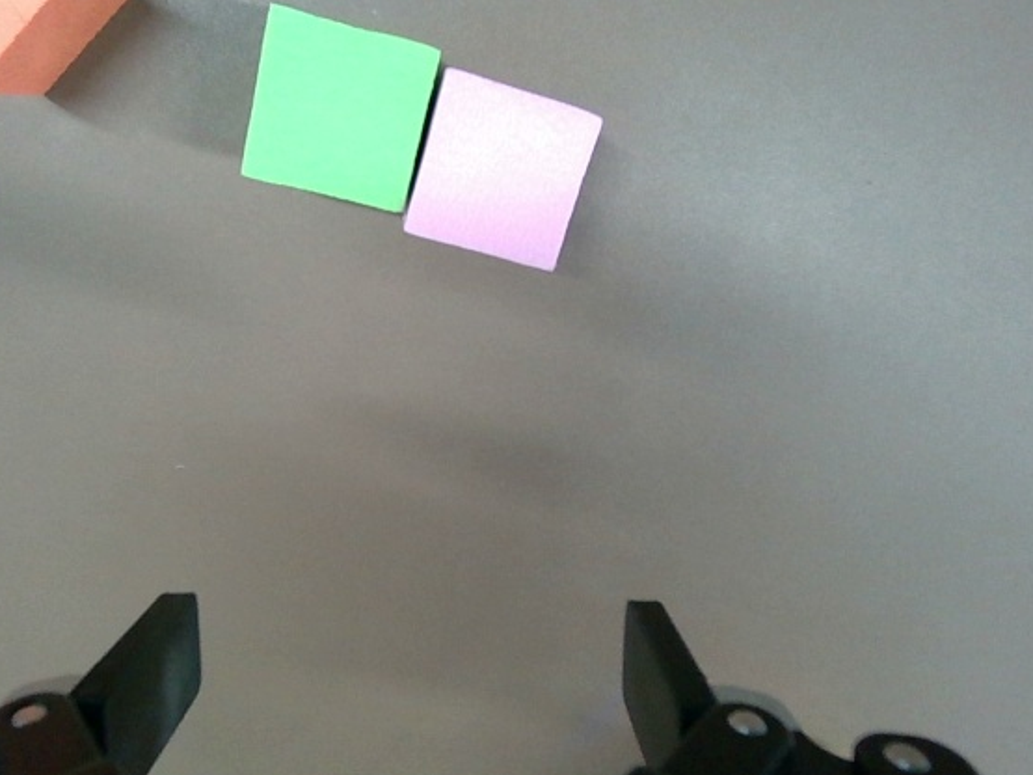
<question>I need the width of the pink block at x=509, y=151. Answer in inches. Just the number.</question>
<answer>2.4</answer>
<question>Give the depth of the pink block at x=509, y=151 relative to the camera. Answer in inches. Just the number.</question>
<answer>10.4</answer>
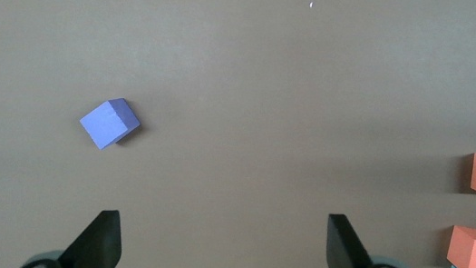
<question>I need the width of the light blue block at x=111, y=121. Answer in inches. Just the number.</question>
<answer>3.1</answer>
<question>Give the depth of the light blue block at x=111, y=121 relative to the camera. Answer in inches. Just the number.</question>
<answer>22.5</answer>
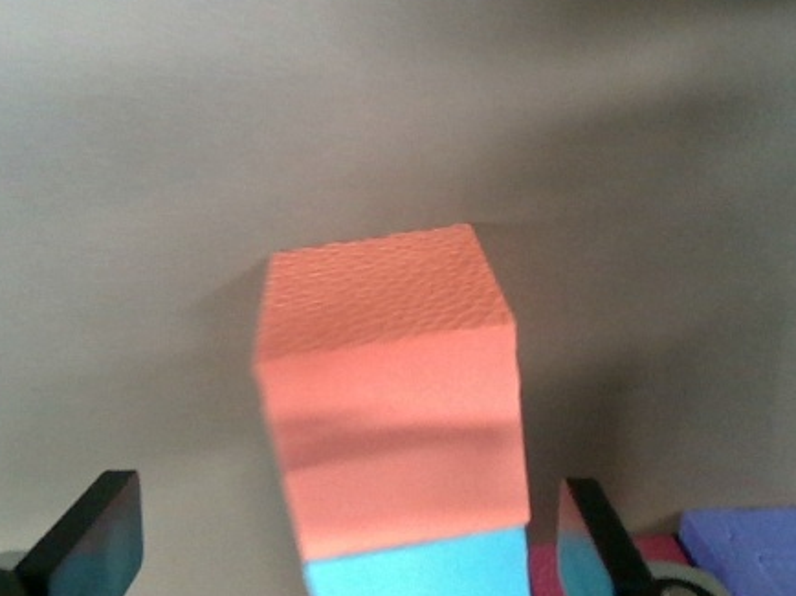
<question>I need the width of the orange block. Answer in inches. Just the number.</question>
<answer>2.2</answer>
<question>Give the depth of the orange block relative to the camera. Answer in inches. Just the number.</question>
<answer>6.0</answer>
